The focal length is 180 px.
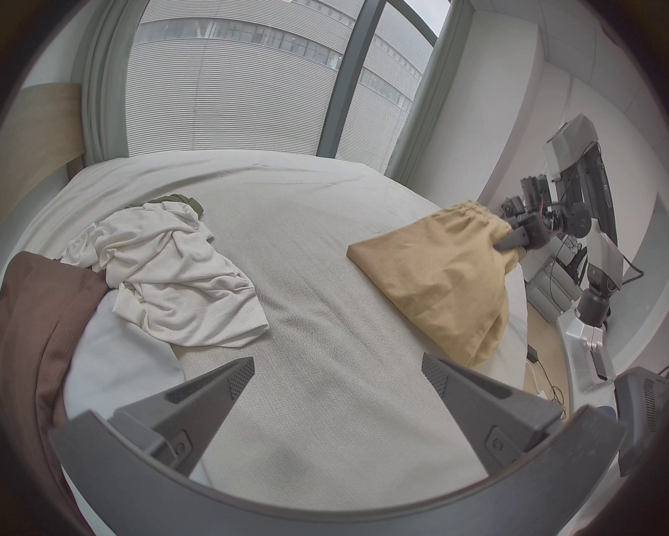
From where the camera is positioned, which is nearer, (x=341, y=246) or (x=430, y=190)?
(x=341, y=246)

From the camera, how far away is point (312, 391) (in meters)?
0.15

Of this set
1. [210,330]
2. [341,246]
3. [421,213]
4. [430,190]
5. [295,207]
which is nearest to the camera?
[210,330]

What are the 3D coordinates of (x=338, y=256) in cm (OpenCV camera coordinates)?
(0.8, -2.1, 31.6)

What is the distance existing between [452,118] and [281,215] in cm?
211.0

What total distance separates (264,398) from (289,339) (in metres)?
0.07

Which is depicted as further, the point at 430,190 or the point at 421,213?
the point at 430,190

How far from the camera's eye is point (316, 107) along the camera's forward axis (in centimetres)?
104.8

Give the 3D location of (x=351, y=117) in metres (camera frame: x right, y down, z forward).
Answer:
(0.136, -1.174, 1.156)

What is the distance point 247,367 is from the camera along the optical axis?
8.3cm

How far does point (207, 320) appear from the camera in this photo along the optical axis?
157mm

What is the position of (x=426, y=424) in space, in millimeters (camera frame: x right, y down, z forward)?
(96, 162, 137)

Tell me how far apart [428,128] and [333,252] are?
6.568 feet

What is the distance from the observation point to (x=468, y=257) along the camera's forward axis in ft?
0.73

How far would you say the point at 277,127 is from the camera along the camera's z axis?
100.1 cm

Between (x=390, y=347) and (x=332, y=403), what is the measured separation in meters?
0.10

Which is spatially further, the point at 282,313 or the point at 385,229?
the point at 385,229

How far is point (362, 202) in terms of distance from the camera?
22.30 inches

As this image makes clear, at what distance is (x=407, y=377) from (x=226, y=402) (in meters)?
0.19

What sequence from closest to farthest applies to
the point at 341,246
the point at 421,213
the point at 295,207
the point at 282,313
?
the point at 282,313 < the point at 341,246 < the point at 295,207 < the point at 421,213

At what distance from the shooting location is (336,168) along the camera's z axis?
91.1cm

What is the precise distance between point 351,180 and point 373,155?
1.04m

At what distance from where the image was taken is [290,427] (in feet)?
0.39
